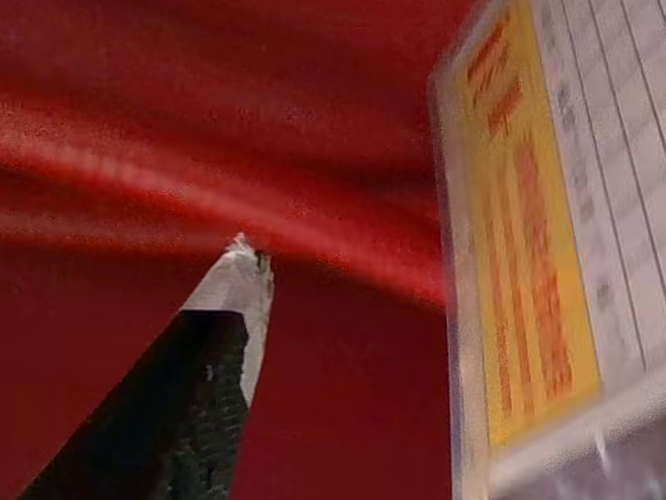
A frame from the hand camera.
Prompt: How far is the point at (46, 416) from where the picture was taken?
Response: 8.5 inches

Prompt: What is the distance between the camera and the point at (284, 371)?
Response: 10.0 inches

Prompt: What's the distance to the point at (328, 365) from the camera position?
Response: 10.2 inches

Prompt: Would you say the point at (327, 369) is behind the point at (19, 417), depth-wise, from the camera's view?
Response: yes

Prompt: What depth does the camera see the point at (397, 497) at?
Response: 9.4 inches

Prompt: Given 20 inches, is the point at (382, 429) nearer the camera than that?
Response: yes

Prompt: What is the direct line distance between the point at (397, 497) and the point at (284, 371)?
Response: 2.5 inches

